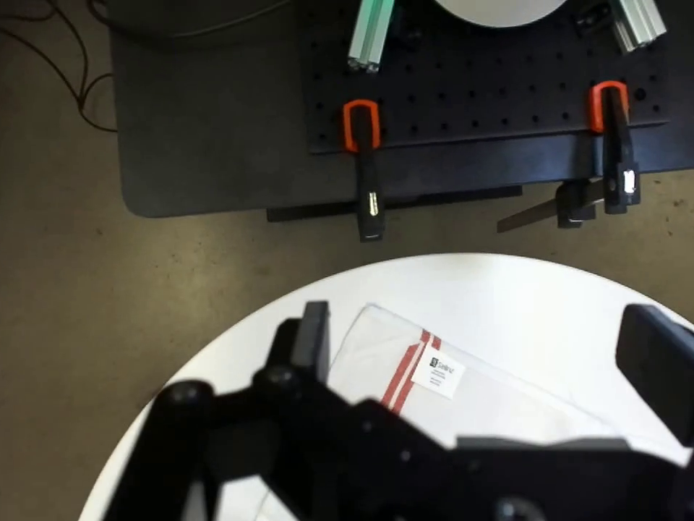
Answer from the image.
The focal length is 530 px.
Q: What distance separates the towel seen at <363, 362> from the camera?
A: Maybe 60.3 centimeters.
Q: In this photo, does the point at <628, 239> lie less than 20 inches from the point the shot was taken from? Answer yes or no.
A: no
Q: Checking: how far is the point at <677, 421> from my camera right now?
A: Looks like 12.9 centimeters.
